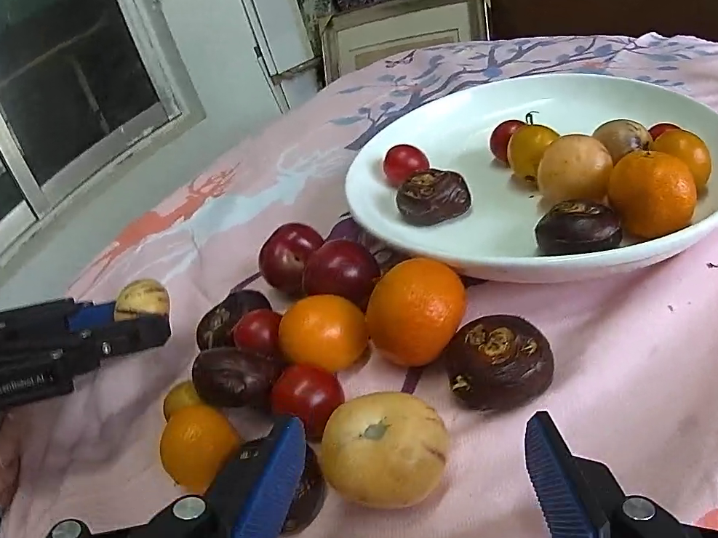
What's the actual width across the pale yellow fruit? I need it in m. 0.042 m.
